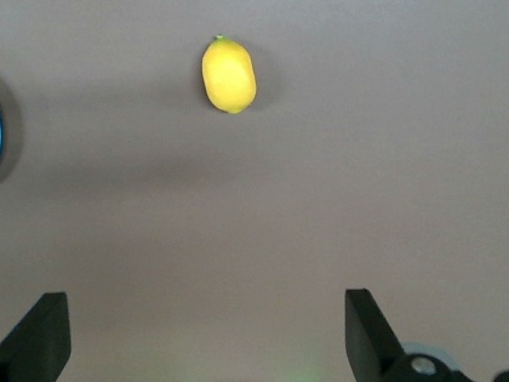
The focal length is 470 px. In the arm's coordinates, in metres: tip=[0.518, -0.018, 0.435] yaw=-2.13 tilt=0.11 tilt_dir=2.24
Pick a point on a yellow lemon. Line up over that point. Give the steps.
Yellow lemon: pixel (227, 63)
Going straight down, the gripper lands at: (238, 105)
Gap right in the image ≈ -0.011 m
Gap up in the image ≈ 0.048 m
Image right, in the arm's axes = (cos(yaw), sin(yaw)) = (cos(-2.13), sin(-2.13)) = (-0.531, -0.848)
Image up, in the arm's axes = (-sin(yaw), cos(yaw)) = (0.848, -0.531)
Move = gap right * image right + gap up * image up = -0.011 * (-0.531, -0.848) + 0.048 * (0.848, -0.531) = (0.047, -0.016) m
New position = tip + move = (0.518, -0.018) + (0.047, -0.016) = (0.565, -0.034) m
Length of the move = sqrt(0.047^2 + (-0.016)^2) = 0.050 m
Already lined up (within 0.02 m)? 0.050 >= 0.02, so no
